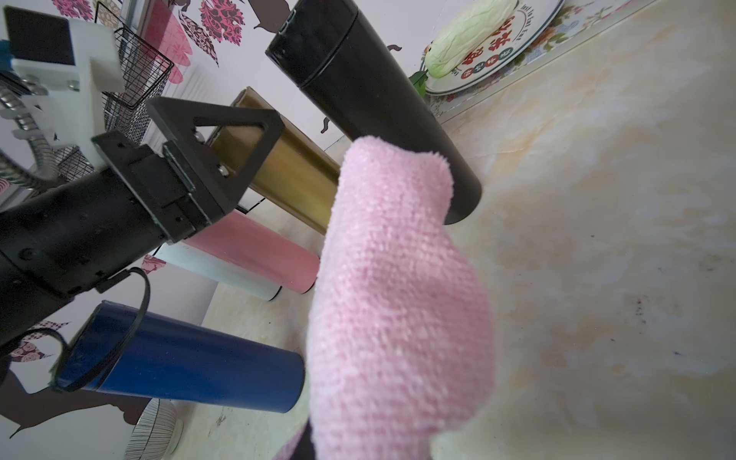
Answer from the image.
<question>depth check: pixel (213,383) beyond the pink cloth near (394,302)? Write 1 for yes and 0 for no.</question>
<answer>1</answer>
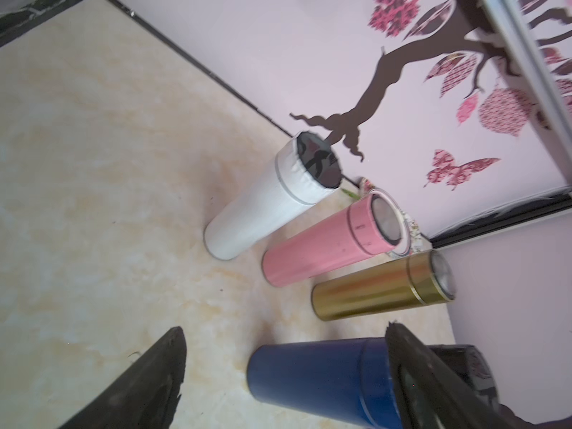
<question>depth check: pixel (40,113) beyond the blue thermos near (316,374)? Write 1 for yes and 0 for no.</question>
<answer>1</answer>
